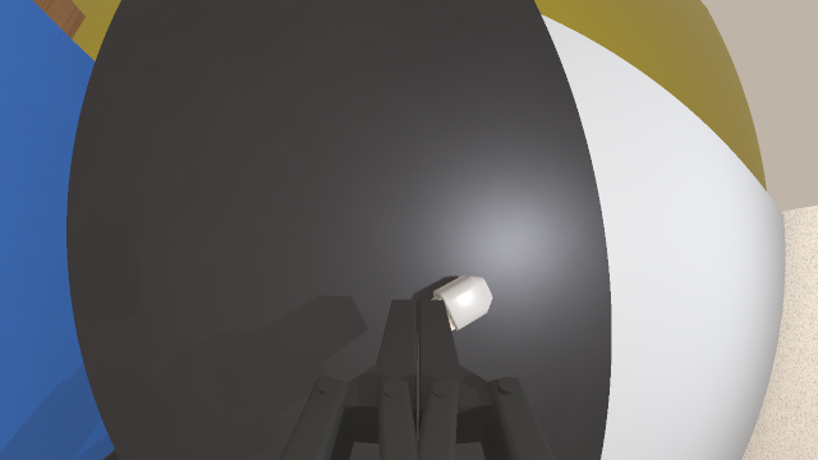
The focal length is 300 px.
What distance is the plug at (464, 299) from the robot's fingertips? Something like 3.3 cm.
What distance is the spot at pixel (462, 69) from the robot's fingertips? Something like 14.0 cm.
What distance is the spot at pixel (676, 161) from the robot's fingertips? Something like 27.9 cm.
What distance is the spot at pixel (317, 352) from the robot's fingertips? Something like 6.0 cm.
